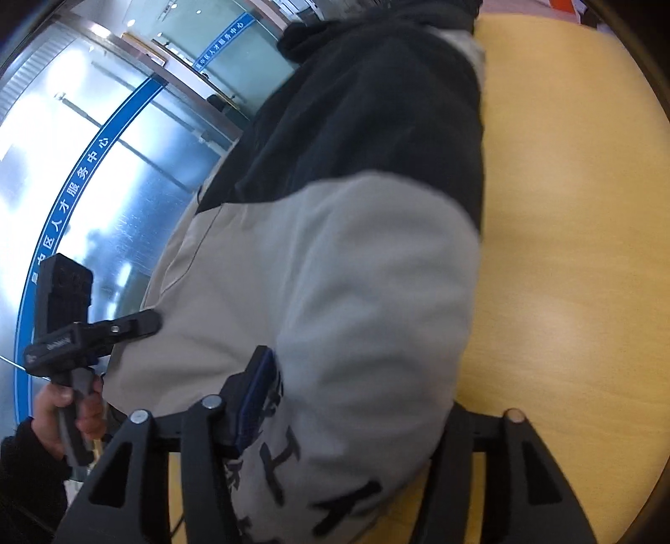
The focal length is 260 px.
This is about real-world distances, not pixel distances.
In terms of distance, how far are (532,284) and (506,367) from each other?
0.048 metres

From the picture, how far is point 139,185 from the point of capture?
3.083ft

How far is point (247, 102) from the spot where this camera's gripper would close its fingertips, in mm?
2729

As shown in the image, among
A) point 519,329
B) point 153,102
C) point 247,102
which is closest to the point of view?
point 519,329

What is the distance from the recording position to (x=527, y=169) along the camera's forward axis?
0.124m

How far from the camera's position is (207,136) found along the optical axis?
1.144 meters

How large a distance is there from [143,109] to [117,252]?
0.755 meters

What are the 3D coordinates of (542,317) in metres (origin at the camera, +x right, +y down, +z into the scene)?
(0.114, 0.017, 0.098)

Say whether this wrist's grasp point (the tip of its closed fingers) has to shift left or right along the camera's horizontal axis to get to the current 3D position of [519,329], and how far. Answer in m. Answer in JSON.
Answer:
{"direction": "right", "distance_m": 0.101}

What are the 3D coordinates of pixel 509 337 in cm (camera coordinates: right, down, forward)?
(9.6, 2.7, 10.6)

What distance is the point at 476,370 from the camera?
0.364 feet

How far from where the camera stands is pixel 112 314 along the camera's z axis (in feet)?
3.093

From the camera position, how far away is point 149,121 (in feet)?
2.848

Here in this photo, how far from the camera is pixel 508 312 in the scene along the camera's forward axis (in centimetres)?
11.1

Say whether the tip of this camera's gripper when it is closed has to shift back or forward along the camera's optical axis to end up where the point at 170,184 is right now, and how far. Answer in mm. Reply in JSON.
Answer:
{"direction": "forward", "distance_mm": 943}

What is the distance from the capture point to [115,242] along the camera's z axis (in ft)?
2.974

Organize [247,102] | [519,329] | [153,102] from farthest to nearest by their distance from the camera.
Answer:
[247,102]
[153,102]
[519,329]

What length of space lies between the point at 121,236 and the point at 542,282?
4.579 ft

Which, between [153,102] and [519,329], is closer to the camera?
[519,329]

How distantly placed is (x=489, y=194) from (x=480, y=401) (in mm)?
130

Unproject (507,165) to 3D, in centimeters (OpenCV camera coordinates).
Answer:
(13.3, -8.8, 13.5)

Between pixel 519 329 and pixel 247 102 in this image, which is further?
pixel 247 102

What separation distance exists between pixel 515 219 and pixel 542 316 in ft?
0.205

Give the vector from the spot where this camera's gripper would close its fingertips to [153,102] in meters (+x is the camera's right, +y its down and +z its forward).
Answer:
(-0.897, -0.996, 0.714)

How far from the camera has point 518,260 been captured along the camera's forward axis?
0.116m
